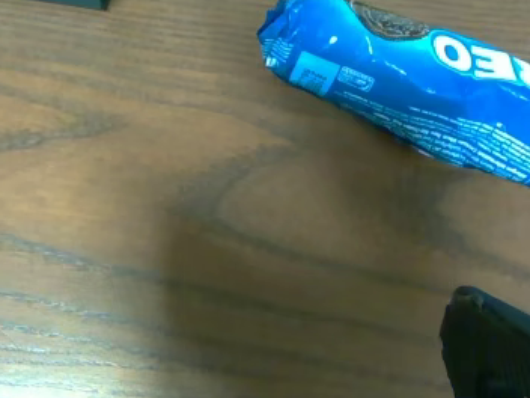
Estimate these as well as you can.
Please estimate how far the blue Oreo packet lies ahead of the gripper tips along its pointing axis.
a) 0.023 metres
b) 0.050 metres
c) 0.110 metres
c)
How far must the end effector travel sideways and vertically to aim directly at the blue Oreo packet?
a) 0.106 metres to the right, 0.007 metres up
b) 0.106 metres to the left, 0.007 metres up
a)
